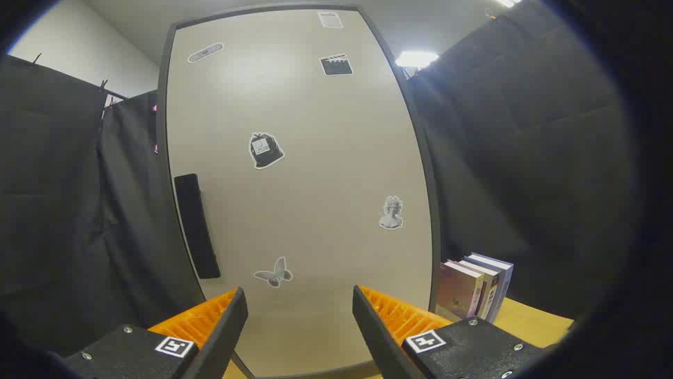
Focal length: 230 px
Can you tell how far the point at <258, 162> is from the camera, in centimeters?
Roughly 27.0 cm.
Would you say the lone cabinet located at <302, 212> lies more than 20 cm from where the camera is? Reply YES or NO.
YES.
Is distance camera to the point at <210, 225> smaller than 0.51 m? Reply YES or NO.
YES.
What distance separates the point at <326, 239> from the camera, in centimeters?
Roughly 28.7 cm.
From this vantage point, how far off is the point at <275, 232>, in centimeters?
Roughly 27.3 cm.
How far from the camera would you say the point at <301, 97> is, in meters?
Roughly 0.285 m.
